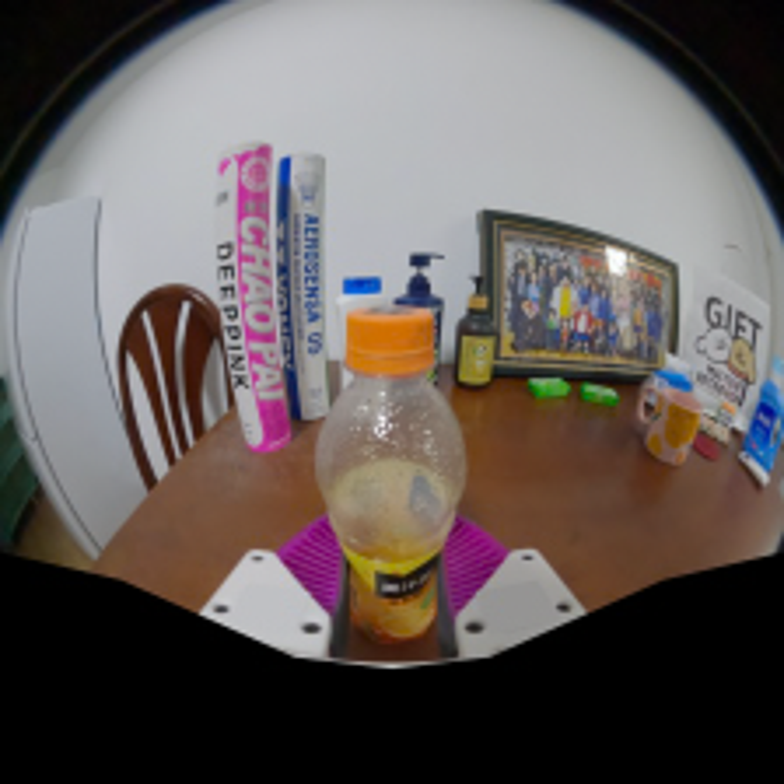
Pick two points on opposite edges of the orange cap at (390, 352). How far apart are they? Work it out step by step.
True size ≈ 1.7 cm
Opposite edges: (390, 313), (390, 376)
Size in the image = 376 − 313 = 63 px
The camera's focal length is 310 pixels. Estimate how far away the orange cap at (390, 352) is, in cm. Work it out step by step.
Depth = focal length × true size / size in the image = 310 × 1.7 / 63 = 8.4 cm
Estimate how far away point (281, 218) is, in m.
0.339
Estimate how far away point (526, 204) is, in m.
0.567
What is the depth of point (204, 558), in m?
0.210
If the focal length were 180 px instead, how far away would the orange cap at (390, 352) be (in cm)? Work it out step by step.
Depth = focal length × true size / size in the image = 180 × 1.7 / 63 = 4.9 cm
